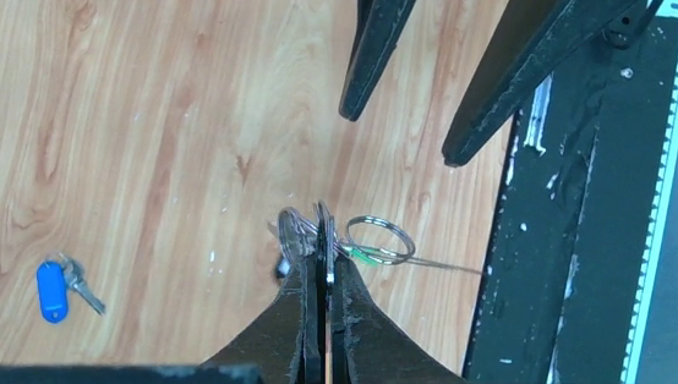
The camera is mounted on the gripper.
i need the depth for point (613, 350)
The camera is 16.1 inches from point (613, 350).
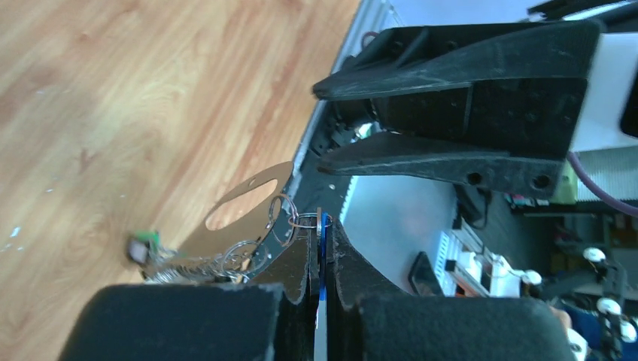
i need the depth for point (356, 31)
The camera is 23.4 inches from point (356, 31).
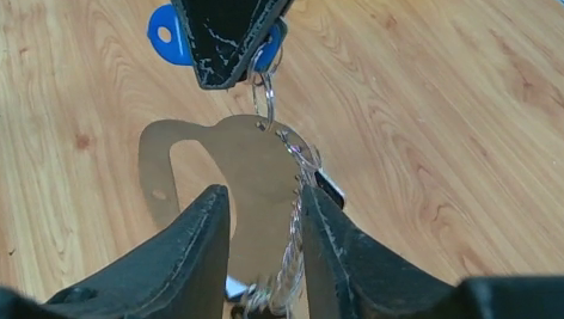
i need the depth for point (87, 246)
The camera is 14.4 inches from point (87, 246).
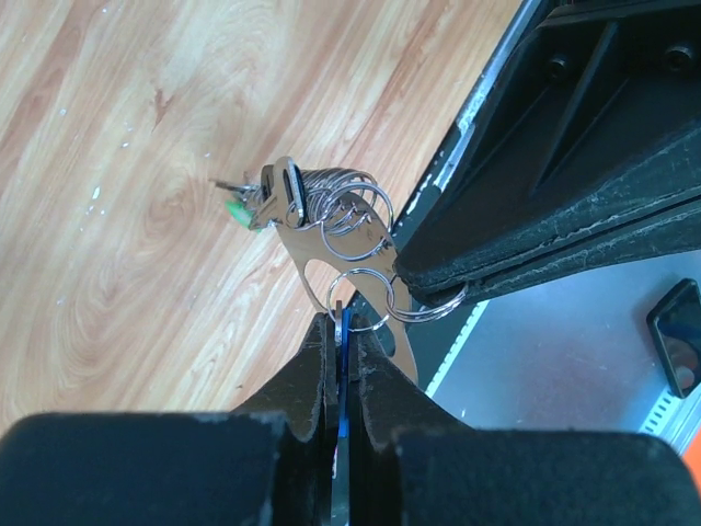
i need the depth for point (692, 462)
The camera is 28.5 inches from point (692, 462).
